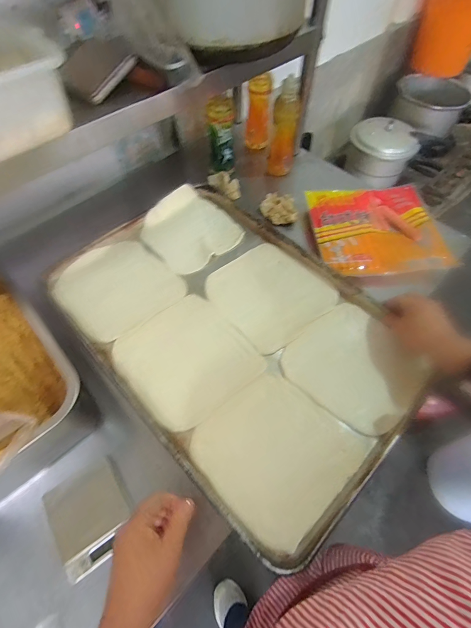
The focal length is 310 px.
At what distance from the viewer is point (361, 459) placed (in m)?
0.437

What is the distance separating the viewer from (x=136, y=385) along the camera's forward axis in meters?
0.480

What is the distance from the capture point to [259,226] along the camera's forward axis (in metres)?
0.652

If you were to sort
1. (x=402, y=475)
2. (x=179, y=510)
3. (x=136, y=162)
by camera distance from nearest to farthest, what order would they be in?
(x=179, y=510) → (x=136, y=162) → (x=402, y=475)

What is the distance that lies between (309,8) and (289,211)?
0.398m

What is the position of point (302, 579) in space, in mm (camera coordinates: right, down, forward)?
(85, 338, 400)

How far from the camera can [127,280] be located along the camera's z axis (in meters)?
0.585

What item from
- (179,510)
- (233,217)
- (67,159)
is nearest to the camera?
(179,510)

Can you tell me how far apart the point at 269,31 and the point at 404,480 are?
4.625 feet

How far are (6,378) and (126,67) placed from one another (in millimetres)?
521

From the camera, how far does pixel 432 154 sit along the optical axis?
160.5cm

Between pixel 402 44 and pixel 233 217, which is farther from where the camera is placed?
pixel 402 44

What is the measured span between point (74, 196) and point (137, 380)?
0.634 metres

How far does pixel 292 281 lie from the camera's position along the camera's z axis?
1.943ft

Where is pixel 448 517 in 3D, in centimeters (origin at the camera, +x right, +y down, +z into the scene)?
(75.0, 71.8, 111.0)

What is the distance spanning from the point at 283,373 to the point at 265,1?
1.935ft

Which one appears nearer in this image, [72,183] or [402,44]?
[72,183]

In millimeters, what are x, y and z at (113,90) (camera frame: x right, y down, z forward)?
(-200, -366, 516)

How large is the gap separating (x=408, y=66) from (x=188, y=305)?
1.754m

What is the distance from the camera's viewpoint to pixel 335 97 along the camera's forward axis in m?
1.372

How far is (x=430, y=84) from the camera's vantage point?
60.96 inches

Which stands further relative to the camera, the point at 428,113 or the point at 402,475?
the point at 428,113

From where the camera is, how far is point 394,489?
118.4cm
